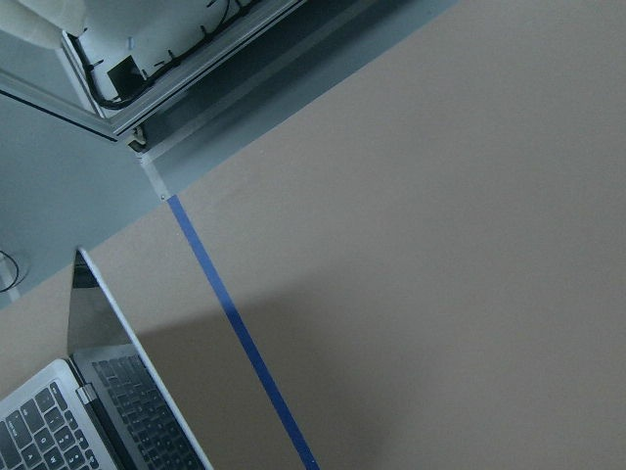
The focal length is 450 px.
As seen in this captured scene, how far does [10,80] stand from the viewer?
2.531 feet

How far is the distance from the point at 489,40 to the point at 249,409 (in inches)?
13.63

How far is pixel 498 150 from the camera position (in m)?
0.338

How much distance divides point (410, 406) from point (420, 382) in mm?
20

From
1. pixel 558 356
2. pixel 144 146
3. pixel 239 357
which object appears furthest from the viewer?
pixel 144 146

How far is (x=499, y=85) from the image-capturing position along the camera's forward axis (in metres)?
0.342

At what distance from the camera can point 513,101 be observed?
0.338 m

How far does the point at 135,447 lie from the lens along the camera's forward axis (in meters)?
0.380

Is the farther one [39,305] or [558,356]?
[39,305]

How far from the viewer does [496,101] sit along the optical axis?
342 mm

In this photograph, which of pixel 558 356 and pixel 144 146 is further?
pixel 144 146

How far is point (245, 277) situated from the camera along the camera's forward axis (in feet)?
1.249

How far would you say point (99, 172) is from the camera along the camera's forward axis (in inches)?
51.63

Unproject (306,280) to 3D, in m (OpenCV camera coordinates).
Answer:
(-0.005, 0.035, 0.368)

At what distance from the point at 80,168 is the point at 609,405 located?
1389mm

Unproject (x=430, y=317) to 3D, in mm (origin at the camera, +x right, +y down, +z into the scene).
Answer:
(89, 61, 341)

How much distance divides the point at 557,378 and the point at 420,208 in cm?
15.3

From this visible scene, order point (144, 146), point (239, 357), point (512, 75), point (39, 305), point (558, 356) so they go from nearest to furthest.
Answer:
point (558, 356) → point (512, 75) → point (239, 357) → point (39, 305) → point (144, 146)

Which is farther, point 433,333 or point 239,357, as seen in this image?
point 239,357

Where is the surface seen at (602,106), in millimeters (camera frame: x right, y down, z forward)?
(206, -93, 322)

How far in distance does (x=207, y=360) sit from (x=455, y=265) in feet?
0.710

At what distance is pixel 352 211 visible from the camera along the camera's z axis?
1.191 feet

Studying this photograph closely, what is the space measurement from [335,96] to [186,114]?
3.020ft
